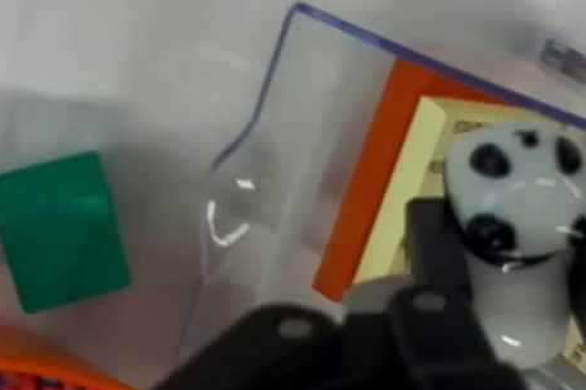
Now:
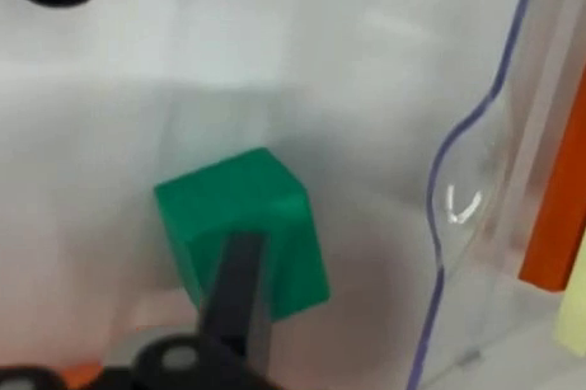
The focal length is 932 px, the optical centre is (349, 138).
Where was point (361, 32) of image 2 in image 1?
[191, 61]
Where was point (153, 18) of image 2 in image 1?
out of view
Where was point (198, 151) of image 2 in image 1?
[36, 150]
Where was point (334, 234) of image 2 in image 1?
[165, 234]
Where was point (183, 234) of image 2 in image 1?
out of view
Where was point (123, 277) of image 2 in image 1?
out of view
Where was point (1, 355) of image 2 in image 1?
out of view
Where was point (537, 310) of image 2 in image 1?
hidden
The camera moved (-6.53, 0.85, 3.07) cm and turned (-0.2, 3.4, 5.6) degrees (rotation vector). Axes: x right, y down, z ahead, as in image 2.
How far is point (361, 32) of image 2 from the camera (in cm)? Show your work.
In image 1: (191, 61)
Lens distortion: small
Corrected for the turn = (191, 61) rotated by (0.2, -3.4, -5.6) degrees = (126, 75)
Parallax in x = 126 - 361 = -235 px
Pixels from centre = 126 - 349 = -223 px
Depth = (focal length × move right - pixels from centre × move ahead) / parallax = (932 × (-6.53) - (-223) × 3.07) / (-235) = (-6085.96 - (-684.61)) / (-235) = -5401.35 / (-235) = 23.0 cm
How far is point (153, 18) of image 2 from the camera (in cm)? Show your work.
In image 1: out of view, so can't triangulate
Estimated depth ≈ 20.7 cm
